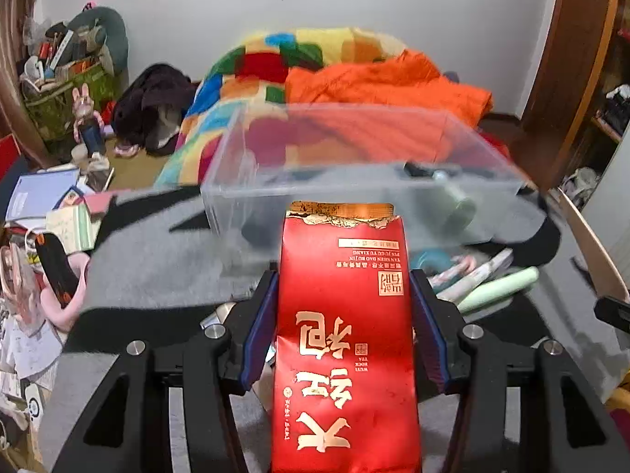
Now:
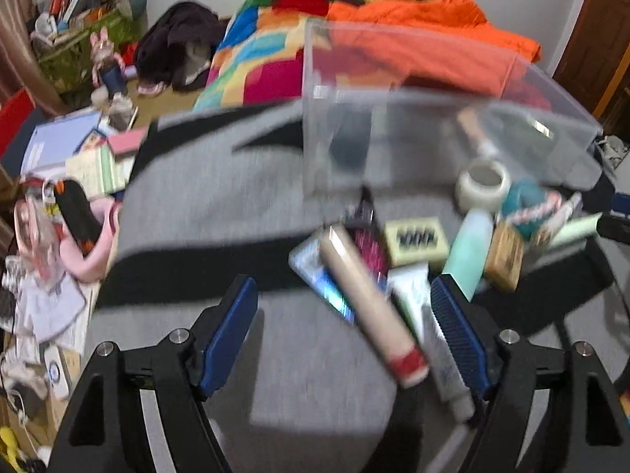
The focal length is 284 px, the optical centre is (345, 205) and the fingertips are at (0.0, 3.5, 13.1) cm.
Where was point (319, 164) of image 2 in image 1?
[230, 248]
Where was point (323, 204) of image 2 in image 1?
[236, 279]
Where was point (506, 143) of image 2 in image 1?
[424, 213]
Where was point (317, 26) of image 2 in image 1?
[243, 111]
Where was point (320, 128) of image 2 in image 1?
[223, 219]
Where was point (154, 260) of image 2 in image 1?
[105, 317]
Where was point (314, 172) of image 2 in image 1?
[228, 253]
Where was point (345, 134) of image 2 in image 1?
[256, 219]
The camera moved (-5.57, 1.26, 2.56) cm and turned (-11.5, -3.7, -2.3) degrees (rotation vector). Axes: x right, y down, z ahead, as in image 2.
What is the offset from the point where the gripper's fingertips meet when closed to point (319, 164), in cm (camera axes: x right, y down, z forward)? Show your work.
In image 1: (230, 248)
Lens distortion: too large to triangulate
Depth ≈ 17.4 cm
Right of the camera = (x − centre x) × depth / focal length = (319 − 345) × 17.4 / 284 = -1.6 cm
Down from the camera = (y − centre y) × depth / focal length = (164 − 205) × 17.4 / 284 = -2.5 cm
Offset = (right, down, depth) − fingertips = (-1.6, -2.5, 17.4) − (0.0, 3.5, 13.1) = (-1.6, -6.0, 4.3) cm
Between the fingers? no
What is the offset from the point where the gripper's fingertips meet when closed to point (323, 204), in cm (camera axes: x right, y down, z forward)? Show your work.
In image 1: (236, 279)
Lens distortion: too large to triangulate
Depth ≈ 18.1 cm
Right of the camera = (x − centre x) × depth / focal length = (323 − 345) × 18.1 / 284 = -1.4 cm
Down from the camera = (y − centre y) × depth / focal length = (204 − 205) × 18.1 / 284 = -0.1 cm
Offset = (right, down, depth) − fingertips = (-1.4, -0.1, 18.1) − (0.0, 3.5, 13.1) = (-1.4, -3.6, 5.0) cm
Between the fingers? no
